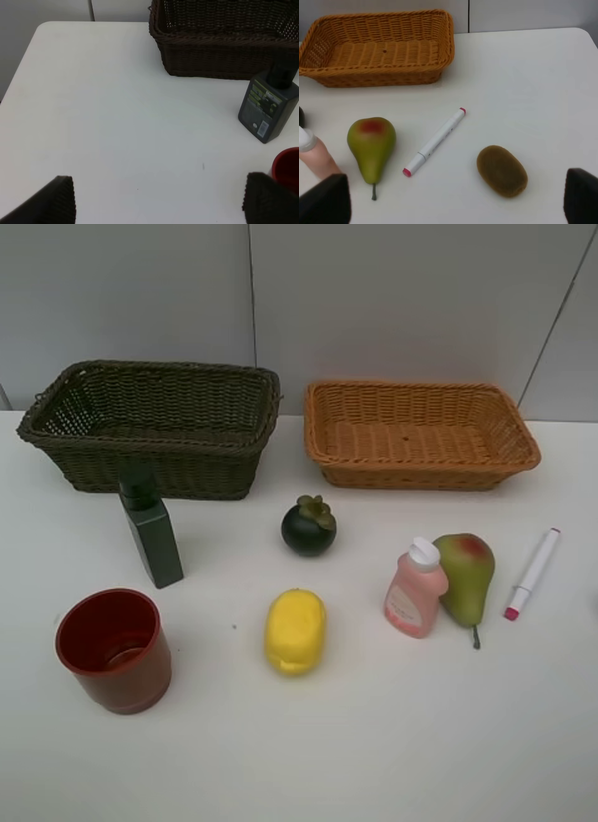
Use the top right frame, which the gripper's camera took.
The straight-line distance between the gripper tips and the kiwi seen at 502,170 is 0.27m.
